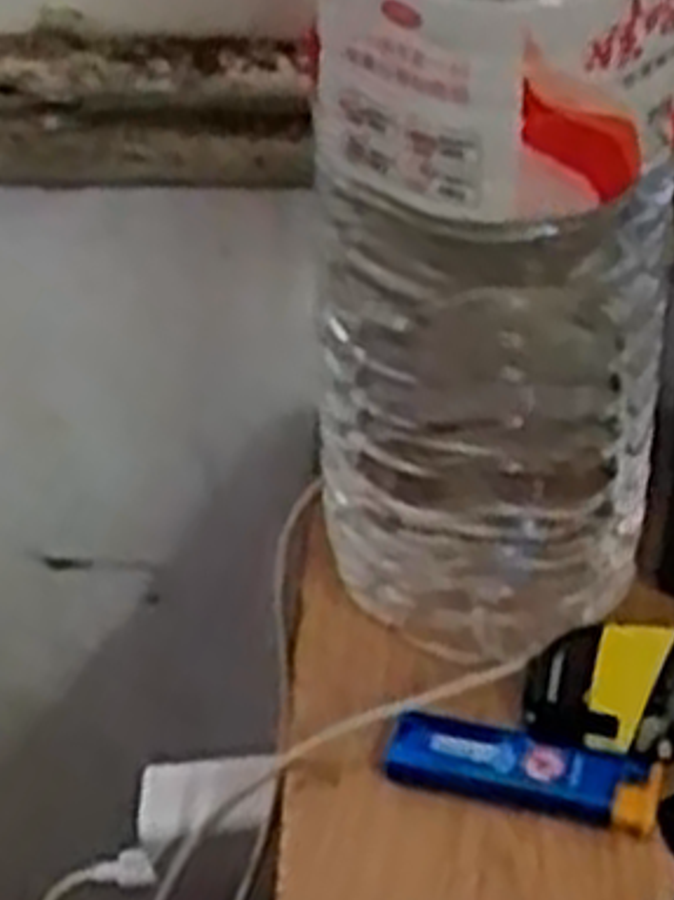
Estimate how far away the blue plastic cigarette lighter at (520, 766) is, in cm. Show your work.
Opposite edges: (384, 743), (659, 802)
Physical size ≈ 8.2 cm
Apparent size = √((659 - 384)² + (802 - 743)²) = 281 px
Focal length ≈ 1770 px
Depth = focal length × physical size / apparent size = 1770 × 8.2 / 281 = 51.7 cm
